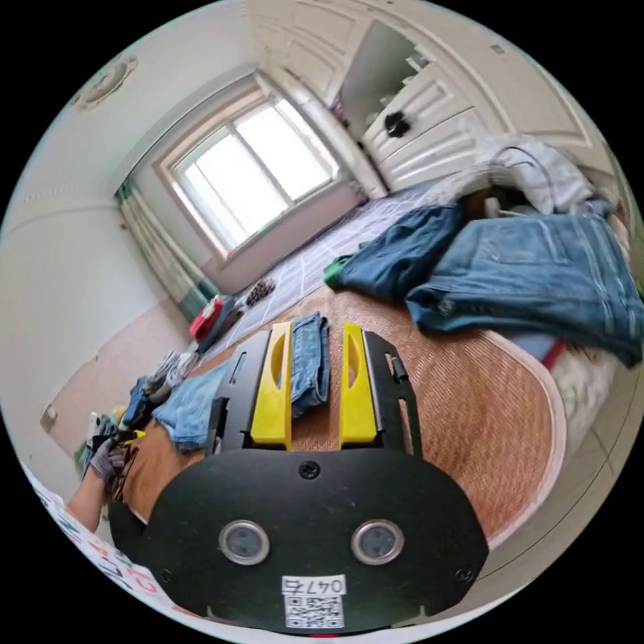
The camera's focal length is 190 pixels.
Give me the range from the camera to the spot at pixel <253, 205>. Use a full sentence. The distance from the camera to the spot at pixel <253, 205> is 2.383 m.
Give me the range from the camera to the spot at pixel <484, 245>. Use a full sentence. The distance from the camera to the spot at pixel <484, 245> is 0.325 m.
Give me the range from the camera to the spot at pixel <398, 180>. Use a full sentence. The distance from the camera to the spot at pixel <398, 180> is 1.303 m.
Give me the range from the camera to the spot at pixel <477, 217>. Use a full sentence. The distance from the camera to the spot at pixel <477, 217> is 0.418 m.
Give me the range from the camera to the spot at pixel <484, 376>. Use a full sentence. The distance from the camera to the spot at pixel <484, 376> is 0.189 m.
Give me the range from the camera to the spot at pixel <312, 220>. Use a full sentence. The distance from the camera to the spot at pixel <312, 220> is 2.311 m.
